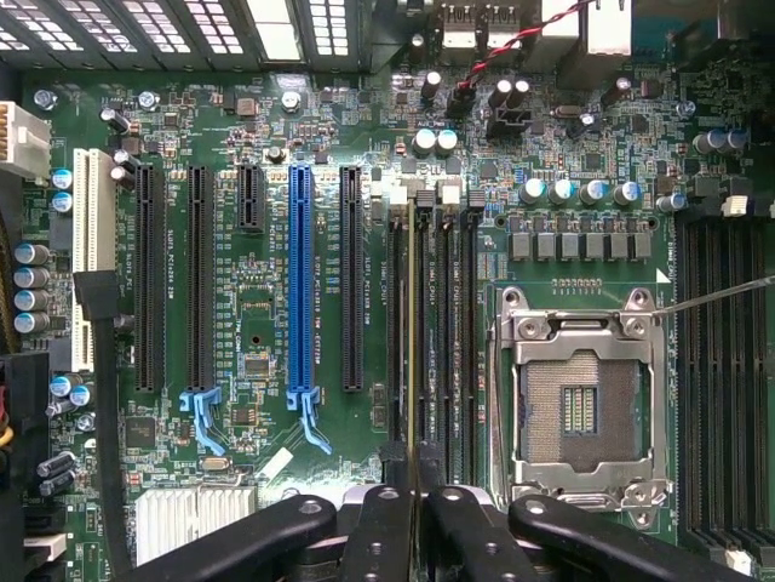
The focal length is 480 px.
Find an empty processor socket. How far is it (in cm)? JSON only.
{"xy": [581, 406], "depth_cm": 19.9}
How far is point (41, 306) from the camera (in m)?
0.189
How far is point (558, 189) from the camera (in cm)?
19.6
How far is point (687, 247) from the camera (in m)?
0.203
